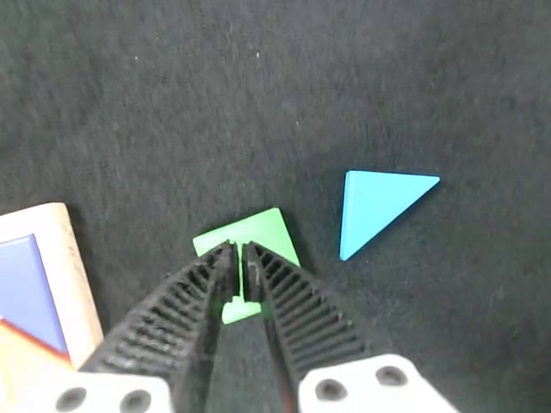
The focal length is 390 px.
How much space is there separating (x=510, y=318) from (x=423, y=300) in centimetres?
3.5

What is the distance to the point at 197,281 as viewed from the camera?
0.108 m

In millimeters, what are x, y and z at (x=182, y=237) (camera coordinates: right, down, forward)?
(-36, 15, 159)

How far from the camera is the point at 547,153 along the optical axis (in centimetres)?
15.5

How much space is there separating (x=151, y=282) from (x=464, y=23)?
0.163 metres

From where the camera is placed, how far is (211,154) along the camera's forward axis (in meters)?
0.159

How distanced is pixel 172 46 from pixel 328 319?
12.5 centimetres

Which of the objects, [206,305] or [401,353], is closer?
[206,305]

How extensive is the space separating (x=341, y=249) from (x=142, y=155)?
88 mm

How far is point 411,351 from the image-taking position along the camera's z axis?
6.17 inches

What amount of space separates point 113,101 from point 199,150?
40 millimetres

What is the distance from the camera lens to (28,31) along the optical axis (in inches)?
6.34

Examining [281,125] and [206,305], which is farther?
[281,125]

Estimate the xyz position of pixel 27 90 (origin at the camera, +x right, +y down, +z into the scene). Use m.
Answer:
(-0.100, -0.045, 0.161)

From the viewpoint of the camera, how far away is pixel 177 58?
6.26 inches

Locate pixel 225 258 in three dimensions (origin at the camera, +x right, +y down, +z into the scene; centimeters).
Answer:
(-1.3, 1.7, 11.6)

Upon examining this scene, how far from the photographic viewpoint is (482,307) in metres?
0.156

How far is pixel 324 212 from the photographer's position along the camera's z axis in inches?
6.19

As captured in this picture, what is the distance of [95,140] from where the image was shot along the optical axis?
16.0 centimetres

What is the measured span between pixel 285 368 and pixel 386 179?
3.48 inches
